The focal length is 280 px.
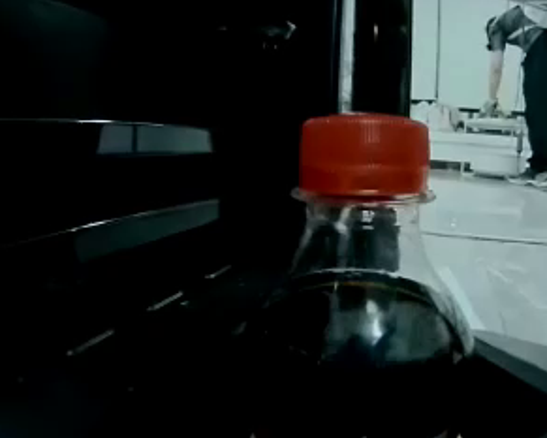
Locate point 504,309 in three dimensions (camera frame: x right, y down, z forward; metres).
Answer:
(0.236, 0.104, 0.230)

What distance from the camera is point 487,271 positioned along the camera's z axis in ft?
1.032

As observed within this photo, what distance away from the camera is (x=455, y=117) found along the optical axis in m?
2.346

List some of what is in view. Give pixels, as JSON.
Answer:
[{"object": "soda bottle", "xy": [354, 403]}]

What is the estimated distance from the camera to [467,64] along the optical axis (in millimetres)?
2261

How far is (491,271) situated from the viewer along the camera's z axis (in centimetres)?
31.3

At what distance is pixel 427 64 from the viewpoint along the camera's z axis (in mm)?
2501

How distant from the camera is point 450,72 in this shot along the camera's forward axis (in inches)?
93.94

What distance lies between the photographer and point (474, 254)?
1.227 ft

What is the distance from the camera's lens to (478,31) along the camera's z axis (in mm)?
2084

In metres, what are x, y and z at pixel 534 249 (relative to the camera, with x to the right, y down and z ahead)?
(0.442, 0.066, 0.356)
